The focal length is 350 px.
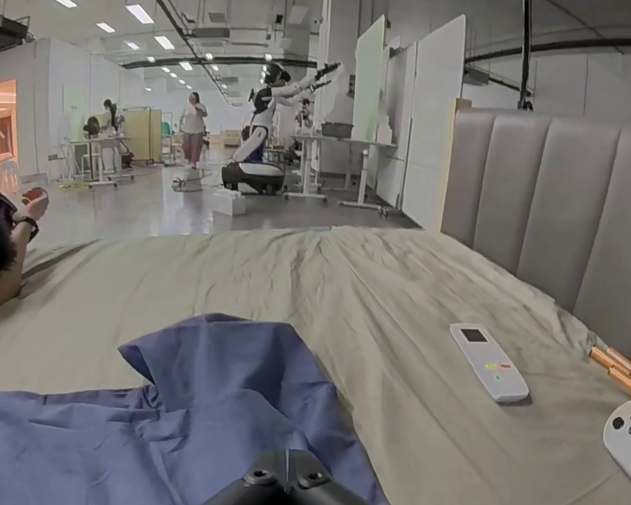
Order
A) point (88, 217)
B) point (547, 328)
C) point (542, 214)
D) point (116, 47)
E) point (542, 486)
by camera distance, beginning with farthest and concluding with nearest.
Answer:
point (116, 47) → point (88, 217) → point (542, 214) → point (547, 328) → point (542, 486)

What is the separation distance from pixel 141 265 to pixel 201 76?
697.8cm

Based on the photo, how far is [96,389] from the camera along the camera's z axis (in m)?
0.275

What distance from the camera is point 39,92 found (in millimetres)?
4729

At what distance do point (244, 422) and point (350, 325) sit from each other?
225mm

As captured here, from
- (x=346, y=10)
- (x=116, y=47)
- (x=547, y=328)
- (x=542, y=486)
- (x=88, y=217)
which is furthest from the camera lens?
(x=116, y=47)

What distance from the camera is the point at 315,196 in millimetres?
3860

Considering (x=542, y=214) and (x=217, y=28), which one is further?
(x=217, y=28)

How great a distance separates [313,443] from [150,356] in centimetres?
16.1

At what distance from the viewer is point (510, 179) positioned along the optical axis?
0.654 meters

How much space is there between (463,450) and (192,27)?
26.324ft

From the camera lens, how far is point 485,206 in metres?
0.733

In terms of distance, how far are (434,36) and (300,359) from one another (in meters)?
3.144

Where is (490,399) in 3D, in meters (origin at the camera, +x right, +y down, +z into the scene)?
(0.188, 0.146, 0.313)

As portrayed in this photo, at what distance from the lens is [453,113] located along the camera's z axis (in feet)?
2.766

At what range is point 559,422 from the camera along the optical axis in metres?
0.276

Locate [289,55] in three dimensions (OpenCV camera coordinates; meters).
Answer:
(-0.456, -3.993, 6.331)

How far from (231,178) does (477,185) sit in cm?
338.5

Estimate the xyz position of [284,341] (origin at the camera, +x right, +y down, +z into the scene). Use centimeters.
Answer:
(-3.0, 8.8, 33.6)

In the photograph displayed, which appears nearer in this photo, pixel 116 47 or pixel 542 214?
pixel 542 214

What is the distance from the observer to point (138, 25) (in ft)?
18.460

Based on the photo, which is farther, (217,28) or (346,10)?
(217,28)

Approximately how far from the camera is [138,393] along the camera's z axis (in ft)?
0.895
